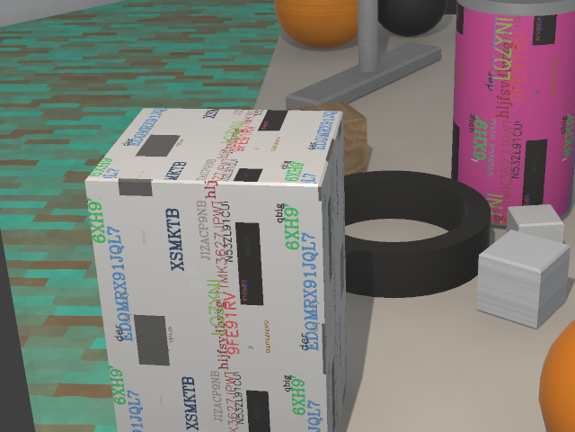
Question: How much further from the lens than the box seen at [224, 270] is the block seen at [523, 278]? A rough figure will do. Use a full sentence.
Answer: Measured from the camera, the block seen at [523, 278] sits behind the box seen at [224, 270] by 12 cm.

Question: From where this photo was taken, how far away is pixel [377, 62]? A rough figure will do. Use a full sentence.
Answer: Judging by eye, pixel [377, 62] is 80 cm from the camera.

Question: What is the distance between the camera and pixel [84, 286]? A rough figure will do. Tell me briefly.
Answer: The distance between the lens and pixel [84, 286] is 199 cm.

Question: Depth comparison between pixel [99, 346] and pixel [87, 163]: which is farther? Use a full sentence.
Answer: Depth comparison of pixel [99, 346] and pixel [87, 163]: the farther is pixel [87, 163].

Question: So how far away from us is pixel [402, 10] in this picture? A rough figure will do. Tell me briefly.
Answer: Looking through the camera, pixel [402, 10] is about 86 cm away.

Question: How far from the camera would you say pixel [259, 305] is? A rough figure will do. Use a full sentence.
Answer: From the viewpoint of this photo, pixel [259, 305] is 35 cm away.

